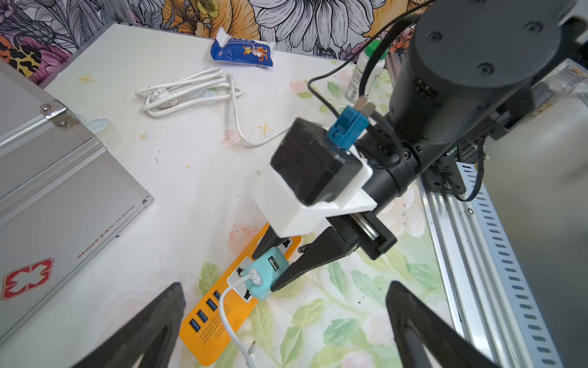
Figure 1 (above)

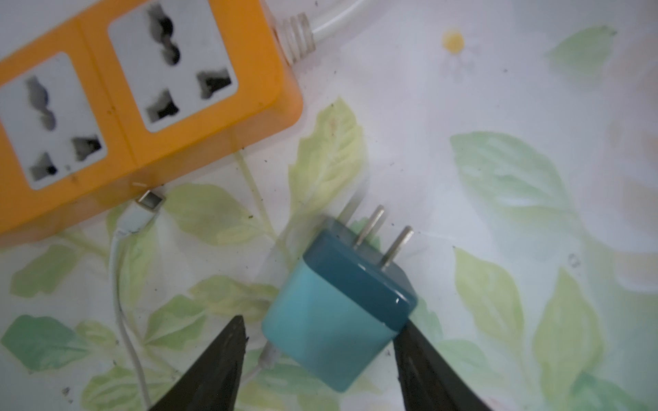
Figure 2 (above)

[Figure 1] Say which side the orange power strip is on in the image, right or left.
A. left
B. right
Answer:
A.
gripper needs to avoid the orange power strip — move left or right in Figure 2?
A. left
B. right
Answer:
B.
